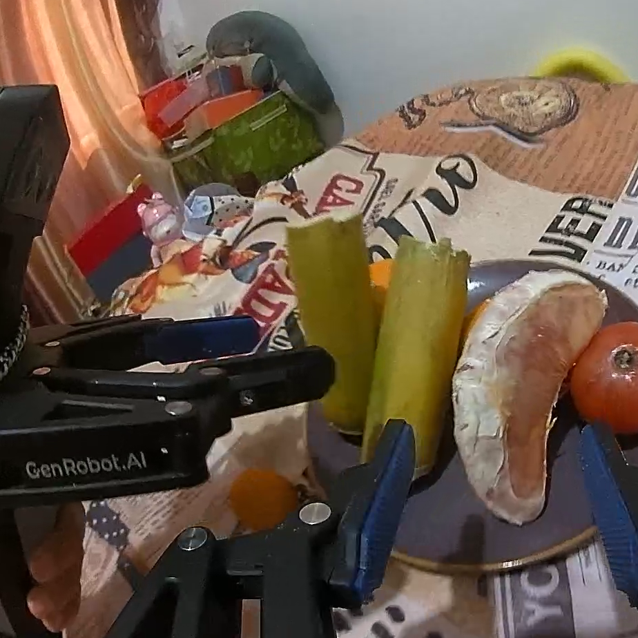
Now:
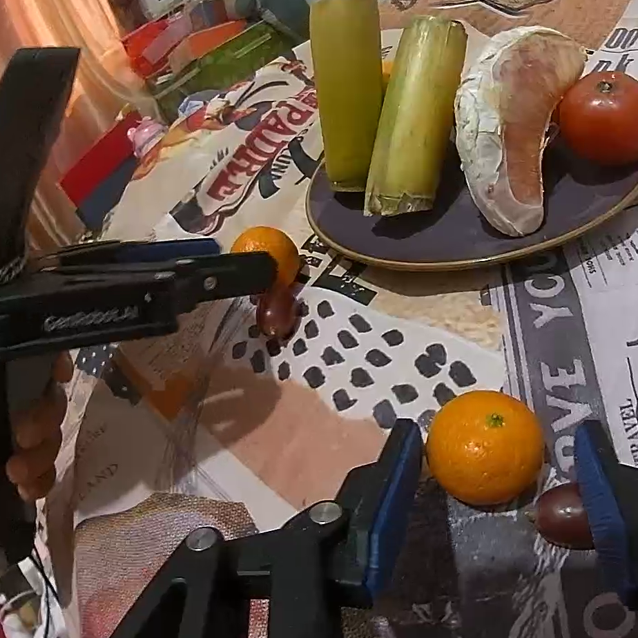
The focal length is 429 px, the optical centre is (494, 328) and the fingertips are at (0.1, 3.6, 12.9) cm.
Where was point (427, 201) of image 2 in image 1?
[425, 469]
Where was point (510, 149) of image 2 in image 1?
[513, 446]
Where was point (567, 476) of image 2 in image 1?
out of view
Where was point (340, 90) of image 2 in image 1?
[329, 335]
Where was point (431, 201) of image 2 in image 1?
[429, 467]
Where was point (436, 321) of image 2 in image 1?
[434, 607]
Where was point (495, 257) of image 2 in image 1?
[491, 565]
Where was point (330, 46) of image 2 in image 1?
[313, 289]
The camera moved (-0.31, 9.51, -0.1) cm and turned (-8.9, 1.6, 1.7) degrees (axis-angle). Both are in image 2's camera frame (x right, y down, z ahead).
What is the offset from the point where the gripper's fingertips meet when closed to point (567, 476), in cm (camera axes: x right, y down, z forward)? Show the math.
Match in image 1: out of view, so can't triangulate
Depth by eye: about 12.8 cm
Right of the camera: about 2.3 cm
Down from the camera: about 4.6 cm
Offset = (right, down, depth) - fingertips = (2.3, 4.6, 12.8) - (0.1, 3.6, 12.9) = (2.2, 1.0, -0.1) cm
Would the fingertips close on that exact spot? maybe
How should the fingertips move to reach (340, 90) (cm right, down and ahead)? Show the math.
Match in image 1: (329, 335)
Lens distortion: too large to triangulate
Depth by eye: about 17.5 cm
Right of the camera: about -7.5 cm
Down from the camera: about -11.6 cm
Offset = (right, down, depth) - fingertips = (-7.5, -11.6, 17.5) - (0.1, 3.6, 12.9) = (-7.6, -15.2, 4.6) cm
Would the fingertips close on that exact spot? no
